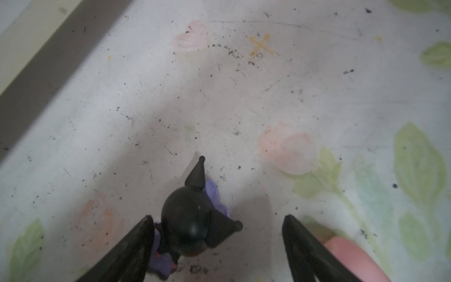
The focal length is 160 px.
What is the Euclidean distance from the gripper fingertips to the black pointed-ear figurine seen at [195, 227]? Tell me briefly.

Distance is 16 mm.

